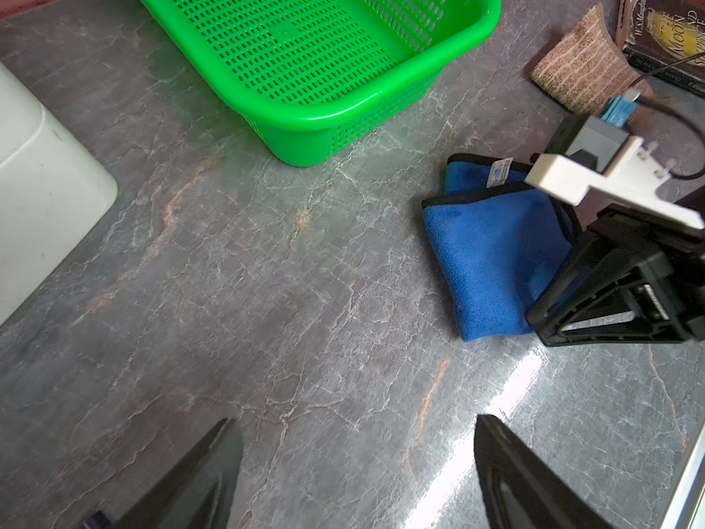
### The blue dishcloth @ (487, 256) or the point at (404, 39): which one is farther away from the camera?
the point at (404, 39)

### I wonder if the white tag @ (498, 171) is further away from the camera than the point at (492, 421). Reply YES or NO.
YES

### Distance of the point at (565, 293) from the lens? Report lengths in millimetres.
234 mm

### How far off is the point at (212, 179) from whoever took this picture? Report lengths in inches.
10.7 in

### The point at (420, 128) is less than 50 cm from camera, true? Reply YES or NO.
YES

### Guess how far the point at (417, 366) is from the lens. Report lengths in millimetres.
238 mm

